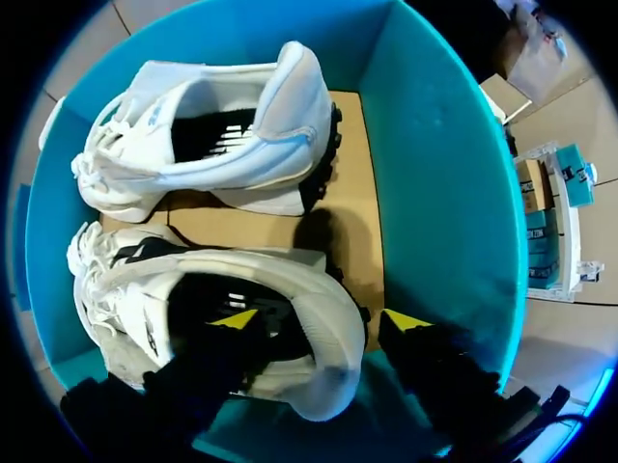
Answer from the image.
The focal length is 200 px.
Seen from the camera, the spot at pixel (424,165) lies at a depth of 10.8 cm.
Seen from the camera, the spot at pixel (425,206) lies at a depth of 11.4 cm.
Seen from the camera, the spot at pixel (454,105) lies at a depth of 6.9 cm.
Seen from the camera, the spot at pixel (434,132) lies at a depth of 9.2 cm.
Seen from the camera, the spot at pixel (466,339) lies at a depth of 7.3 cm.
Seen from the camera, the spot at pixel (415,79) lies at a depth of 9.1 cm.
